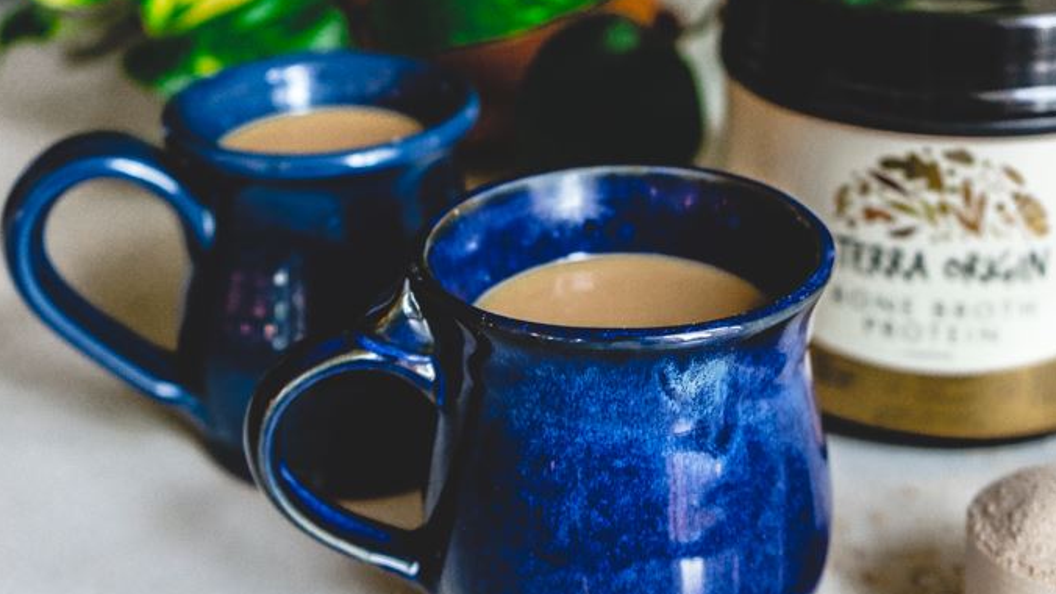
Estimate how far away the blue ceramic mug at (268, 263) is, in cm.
48.3
